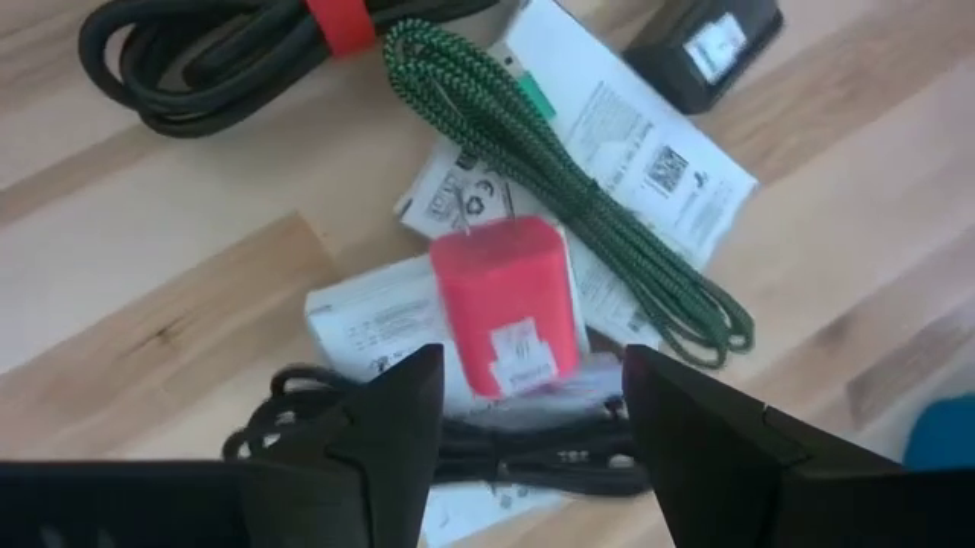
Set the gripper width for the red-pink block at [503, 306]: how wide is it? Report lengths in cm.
3.3 centimetres
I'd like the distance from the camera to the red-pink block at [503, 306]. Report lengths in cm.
12.2 centimetres
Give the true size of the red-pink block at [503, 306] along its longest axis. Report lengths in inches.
1.8 inches
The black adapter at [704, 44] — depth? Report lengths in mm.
155 millimetres
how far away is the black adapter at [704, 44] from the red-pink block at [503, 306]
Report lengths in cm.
10.8 centimetres
